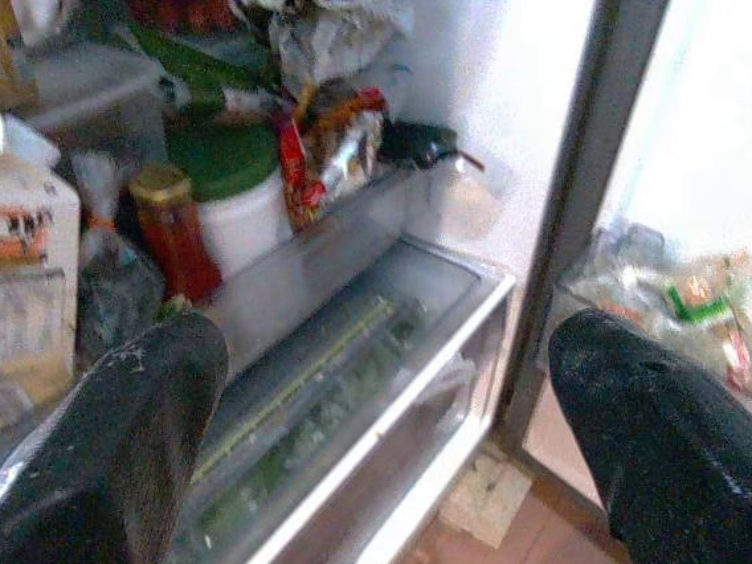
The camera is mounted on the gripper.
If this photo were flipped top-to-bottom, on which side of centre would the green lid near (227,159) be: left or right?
left
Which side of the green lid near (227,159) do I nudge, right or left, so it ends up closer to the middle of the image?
left
